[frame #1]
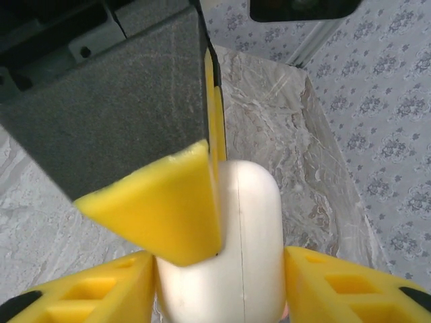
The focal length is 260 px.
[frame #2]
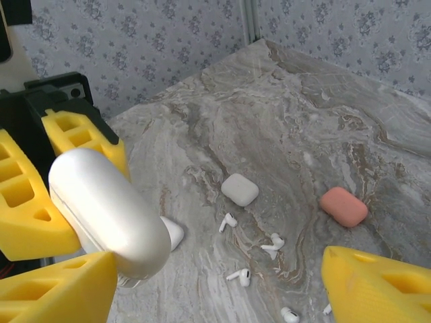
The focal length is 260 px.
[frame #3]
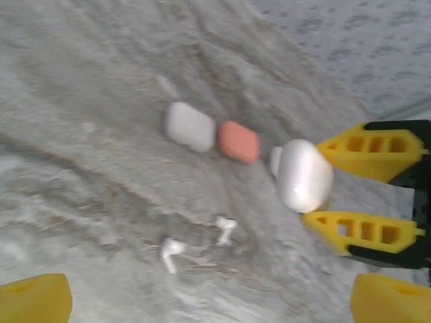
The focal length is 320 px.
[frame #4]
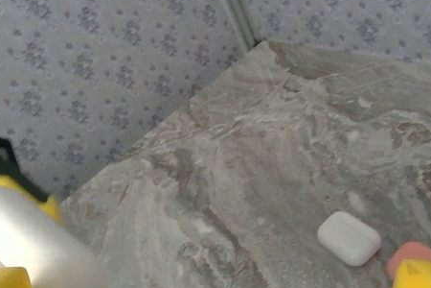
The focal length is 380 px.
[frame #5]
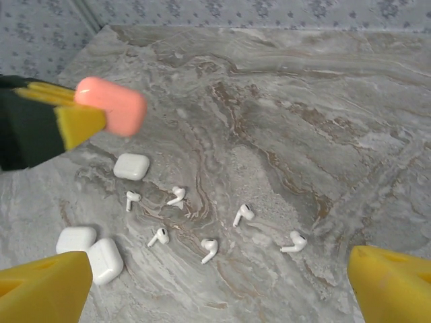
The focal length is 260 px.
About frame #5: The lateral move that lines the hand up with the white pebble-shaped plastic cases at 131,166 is 6in to the left.
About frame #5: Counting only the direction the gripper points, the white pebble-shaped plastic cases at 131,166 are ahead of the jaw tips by 12in.
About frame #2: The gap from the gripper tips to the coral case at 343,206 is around 13in.
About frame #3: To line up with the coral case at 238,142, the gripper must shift right.
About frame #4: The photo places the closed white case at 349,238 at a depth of 15in.
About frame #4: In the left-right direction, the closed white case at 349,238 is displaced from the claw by 5in to the right.
